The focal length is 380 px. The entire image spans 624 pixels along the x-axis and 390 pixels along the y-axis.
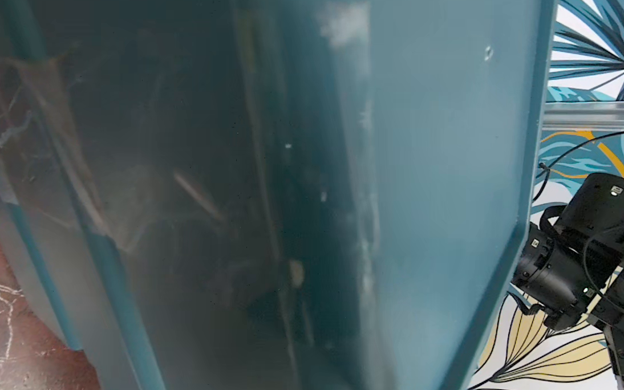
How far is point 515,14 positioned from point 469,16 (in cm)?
4.5

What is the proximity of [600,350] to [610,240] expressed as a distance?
1.090 feet

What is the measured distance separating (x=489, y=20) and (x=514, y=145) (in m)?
0.08

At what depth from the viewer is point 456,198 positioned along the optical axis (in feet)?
0.40

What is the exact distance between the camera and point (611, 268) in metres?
0.39

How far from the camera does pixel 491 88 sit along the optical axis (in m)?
0.13

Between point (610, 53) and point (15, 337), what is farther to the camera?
point (610, 53)

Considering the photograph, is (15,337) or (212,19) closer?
(212,19)

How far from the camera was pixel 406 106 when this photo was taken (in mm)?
84

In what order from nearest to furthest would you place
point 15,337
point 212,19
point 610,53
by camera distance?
1. point 212,19
2. point 15,337
3. point 610,53

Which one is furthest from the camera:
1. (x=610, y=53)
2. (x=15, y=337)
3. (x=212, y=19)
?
(x=610, y=53)

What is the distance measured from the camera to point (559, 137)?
0.76 metres

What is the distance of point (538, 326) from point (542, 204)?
0.660 feet

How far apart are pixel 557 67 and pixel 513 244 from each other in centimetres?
58.7

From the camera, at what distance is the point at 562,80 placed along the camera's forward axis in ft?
2.29

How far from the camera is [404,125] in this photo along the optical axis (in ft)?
0.28

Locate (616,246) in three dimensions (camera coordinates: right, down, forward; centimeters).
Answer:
(28.0, 4.7, 39.7)

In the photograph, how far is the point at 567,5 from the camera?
562 mm

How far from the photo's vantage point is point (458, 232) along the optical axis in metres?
0.13

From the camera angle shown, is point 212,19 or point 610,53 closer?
point 212,19

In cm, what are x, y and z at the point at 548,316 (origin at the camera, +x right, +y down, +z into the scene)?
(23.3, 11.6, 41.3)

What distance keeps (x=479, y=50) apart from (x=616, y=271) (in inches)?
14.69

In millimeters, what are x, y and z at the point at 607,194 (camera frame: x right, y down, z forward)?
(283, 1, 414)
